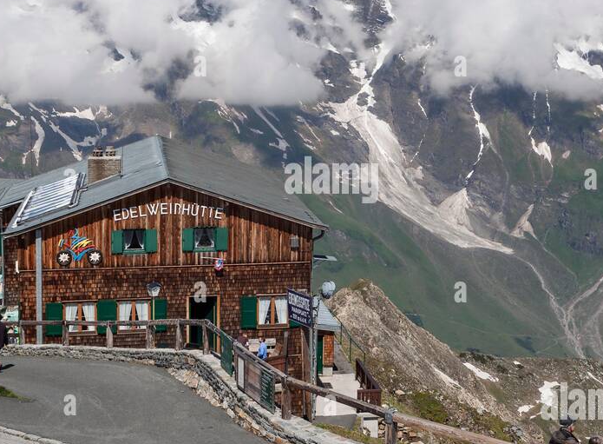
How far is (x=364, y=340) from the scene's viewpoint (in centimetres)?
7013

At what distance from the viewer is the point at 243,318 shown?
142ft

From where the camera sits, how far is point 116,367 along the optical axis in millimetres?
32179

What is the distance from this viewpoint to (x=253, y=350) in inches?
1461

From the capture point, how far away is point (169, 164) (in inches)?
1782

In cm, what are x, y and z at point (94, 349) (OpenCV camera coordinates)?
(-820, 505, 3503)

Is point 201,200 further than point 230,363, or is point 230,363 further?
point 201,200

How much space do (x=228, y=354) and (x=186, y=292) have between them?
47.3ft

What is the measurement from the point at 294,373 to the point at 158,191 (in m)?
12.0

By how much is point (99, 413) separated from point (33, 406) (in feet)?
6.33

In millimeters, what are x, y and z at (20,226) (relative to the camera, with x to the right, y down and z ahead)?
(-12974, 202, 40970)

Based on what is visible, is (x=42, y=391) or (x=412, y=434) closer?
(x=42, y=391)

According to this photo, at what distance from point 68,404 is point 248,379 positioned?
5.37 metres

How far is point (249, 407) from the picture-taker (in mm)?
24446

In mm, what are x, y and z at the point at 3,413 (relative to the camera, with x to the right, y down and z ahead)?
(-8081, 5191, 24128)

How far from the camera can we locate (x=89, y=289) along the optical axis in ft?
135

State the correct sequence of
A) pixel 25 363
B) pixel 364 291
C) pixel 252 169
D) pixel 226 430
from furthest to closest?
pixel 364 291 > pixel 252 169 > pixel 25 363 > pixel 226 430

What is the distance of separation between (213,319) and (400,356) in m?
33.9

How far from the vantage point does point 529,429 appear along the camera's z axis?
73.7 m

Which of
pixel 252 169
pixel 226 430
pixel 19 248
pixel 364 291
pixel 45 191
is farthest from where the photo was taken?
pixel 364 291

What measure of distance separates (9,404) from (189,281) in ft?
57.7

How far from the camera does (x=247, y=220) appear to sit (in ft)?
142

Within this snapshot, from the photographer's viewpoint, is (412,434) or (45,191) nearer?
(412,434)
